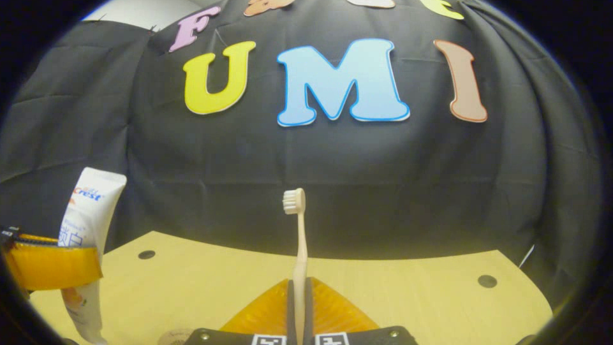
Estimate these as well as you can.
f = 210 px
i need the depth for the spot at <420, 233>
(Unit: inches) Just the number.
18.8
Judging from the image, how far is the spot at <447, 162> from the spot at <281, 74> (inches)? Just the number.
21.2
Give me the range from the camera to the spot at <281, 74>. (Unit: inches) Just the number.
21.9
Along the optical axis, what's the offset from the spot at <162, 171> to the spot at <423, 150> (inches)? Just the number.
-8.9
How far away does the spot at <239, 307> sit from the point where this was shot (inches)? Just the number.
10.3
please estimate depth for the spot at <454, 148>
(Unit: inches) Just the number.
16.9
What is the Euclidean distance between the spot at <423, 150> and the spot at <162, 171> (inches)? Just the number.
35.4
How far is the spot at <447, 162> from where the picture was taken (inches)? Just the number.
17.4
